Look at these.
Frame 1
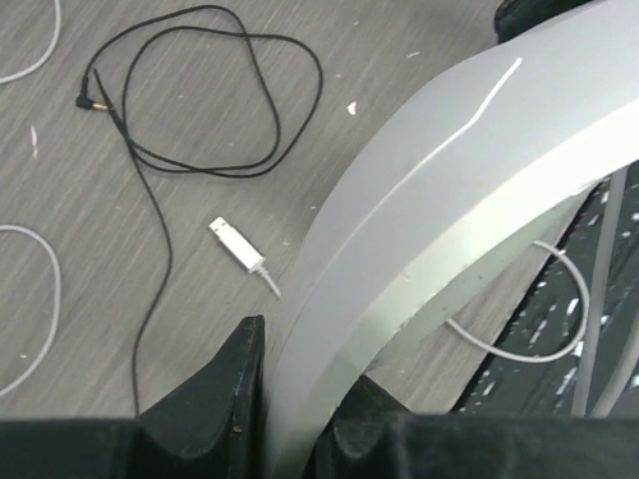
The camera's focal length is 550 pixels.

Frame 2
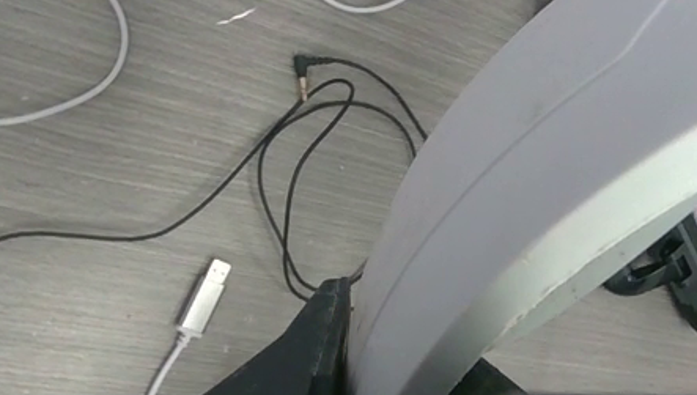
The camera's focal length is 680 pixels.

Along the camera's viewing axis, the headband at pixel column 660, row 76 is 67 mm out.
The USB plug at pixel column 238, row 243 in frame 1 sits 409 mm from the camera.
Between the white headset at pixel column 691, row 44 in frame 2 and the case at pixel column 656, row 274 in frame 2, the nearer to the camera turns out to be the white headset.
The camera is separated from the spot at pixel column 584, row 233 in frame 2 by 66 mm.
